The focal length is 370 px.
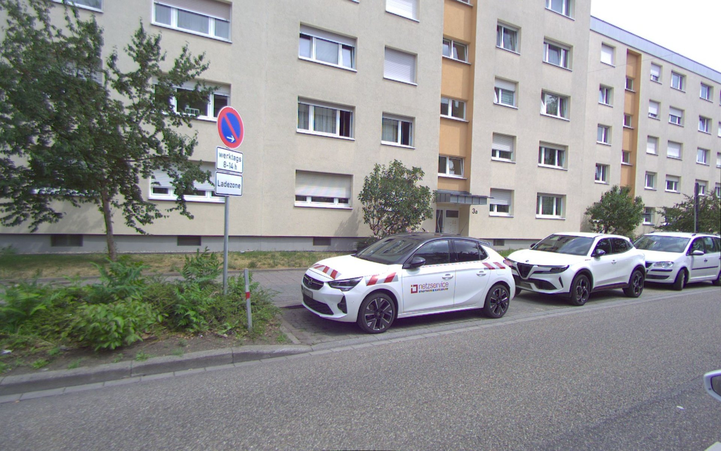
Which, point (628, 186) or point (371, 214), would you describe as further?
point (628, 186)

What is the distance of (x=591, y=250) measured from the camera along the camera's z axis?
8618 millimetres

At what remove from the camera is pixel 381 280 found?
219 inches

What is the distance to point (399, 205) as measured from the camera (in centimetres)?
1373

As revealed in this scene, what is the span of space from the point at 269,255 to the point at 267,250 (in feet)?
2.79

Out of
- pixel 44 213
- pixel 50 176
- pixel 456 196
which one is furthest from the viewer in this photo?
pixel 456 196

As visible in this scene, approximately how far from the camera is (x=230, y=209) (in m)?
13.4

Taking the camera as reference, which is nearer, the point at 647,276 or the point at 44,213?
the point at 44,213

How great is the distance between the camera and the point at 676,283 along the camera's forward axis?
10.9 m

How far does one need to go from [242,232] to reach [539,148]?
16.9 metres

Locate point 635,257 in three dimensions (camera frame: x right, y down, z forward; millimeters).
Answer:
(7018, 721, 9544)

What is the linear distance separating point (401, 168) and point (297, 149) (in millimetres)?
4176

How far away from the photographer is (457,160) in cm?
1887

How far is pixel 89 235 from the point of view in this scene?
11666 millimetres

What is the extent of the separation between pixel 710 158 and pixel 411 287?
44035 millimetres

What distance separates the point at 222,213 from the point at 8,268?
19.4 ft

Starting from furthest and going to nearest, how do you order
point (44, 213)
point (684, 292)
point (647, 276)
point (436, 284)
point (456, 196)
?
1. point (456, 196)
2. point (647, 276)
3. point (684, 292)
4. point (44, 213)
5. point (436, 284)

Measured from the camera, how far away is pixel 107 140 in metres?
9.17

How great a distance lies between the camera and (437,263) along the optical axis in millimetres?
6240

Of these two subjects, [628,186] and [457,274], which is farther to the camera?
[628,186]

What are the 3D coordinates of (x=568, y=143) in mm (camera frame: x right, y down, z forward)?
(12128, -4833, 21819)

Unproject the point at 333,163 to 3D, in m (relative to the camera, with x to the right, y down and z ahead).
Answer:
(-1.24, -2.54, 15.17)

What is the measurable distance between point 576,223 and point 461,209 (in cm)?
870
